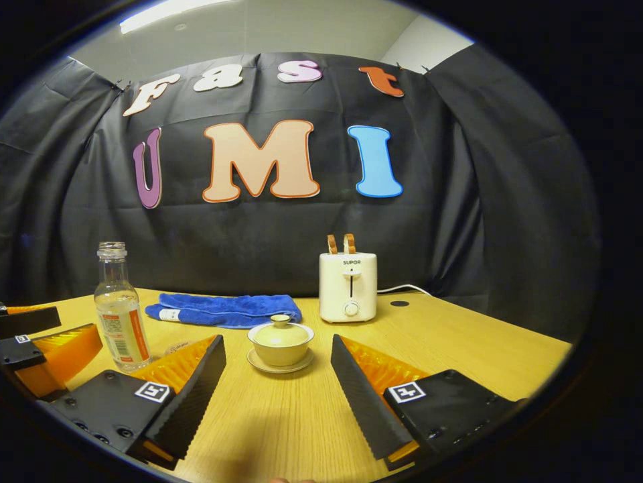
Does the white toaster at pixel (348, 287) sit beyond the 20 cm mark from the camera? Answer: Yes
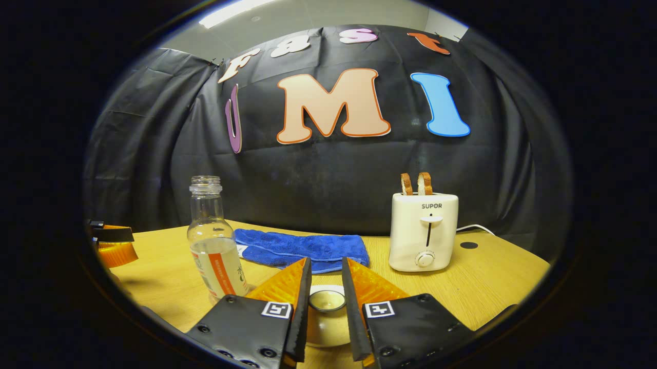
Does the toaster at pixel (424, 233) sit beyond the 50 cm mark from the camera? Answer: No
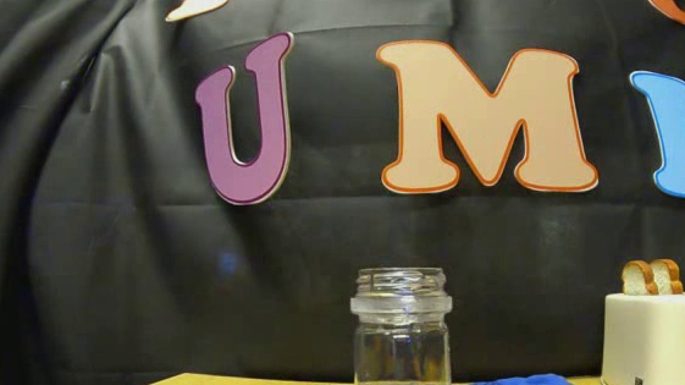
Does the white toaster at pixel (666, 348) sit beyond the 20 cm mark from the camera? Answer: Yes
